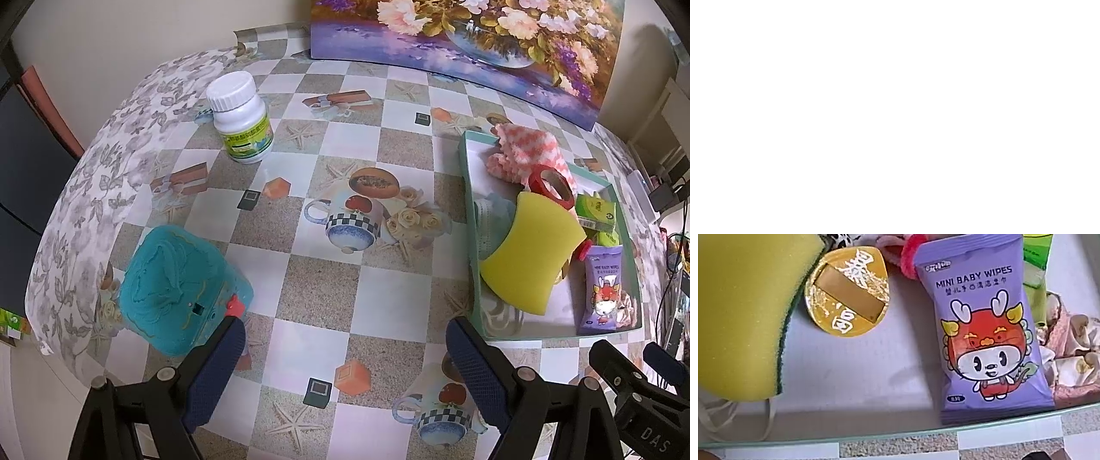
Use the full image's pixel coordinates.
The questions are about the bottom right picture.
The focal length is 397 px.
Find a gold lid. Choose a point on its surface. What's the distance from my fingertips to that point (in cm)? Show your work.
Where the fingertips would meet: at (856, 447), depth: about 12.9 cm
Gold lid: at (850, 291), depth: about 21.1 cm
Ahead = object depth - fingertip depth = 21.1 - 12.9 = 8.2 cm
Right of the fingertips: about -0.3 cm
Down from the fingertips: about -6.2 cm
Total distance = sqrt(ahead^2 + right^2 + down^2) = sqrt(8.2^2 + (-0.3)^2 + (-6.2)^2) = 10.3 cm
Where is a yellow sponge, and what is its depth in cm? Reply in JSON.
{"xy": [744, 298], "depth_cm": 17.8}
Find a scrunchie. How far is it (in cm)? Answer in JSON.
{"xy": [1098, 355], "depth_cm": 19.1}
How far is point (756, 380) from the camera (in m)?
0.184
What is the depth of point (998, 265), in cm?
18.9
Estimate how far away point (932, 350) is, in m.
0.227
